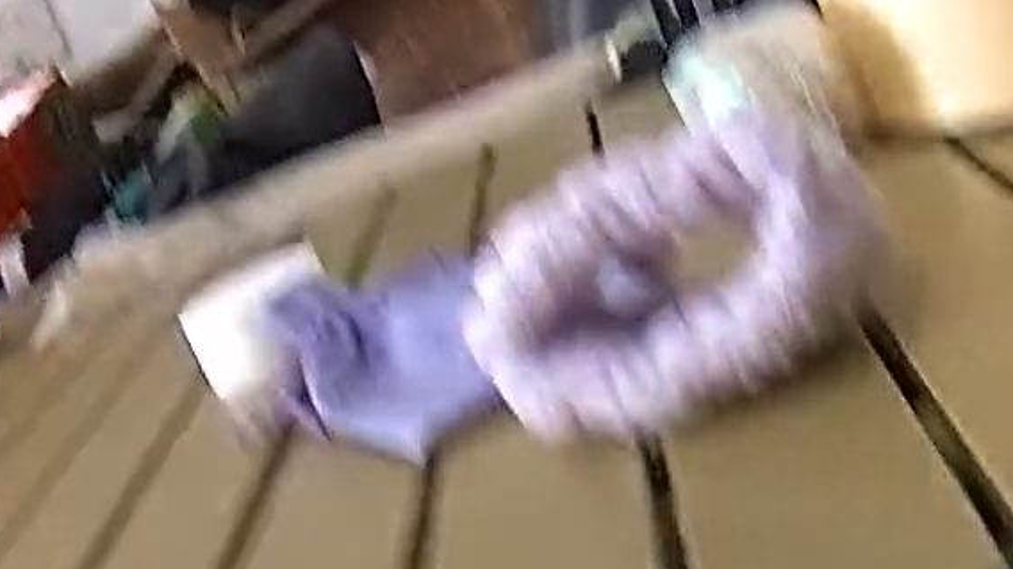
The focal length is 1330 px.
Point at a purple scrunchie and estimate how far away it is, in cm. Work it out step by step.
Position in the image: (580, 330)
Endpoints: (480, 362), (869, 188)
Size in pixels = √((869 - 480)² + (362 - 188)²) = 426 px
Physical size ≈ 10.1 cm
Distance from the camera = focal length × physical size / size in pixels = 1330 × 10.1 / 426 = 31.5 cm
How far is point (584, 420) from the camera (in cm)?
32.1
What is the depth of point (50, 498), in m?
0.466
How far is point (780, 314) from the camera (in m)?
0.295
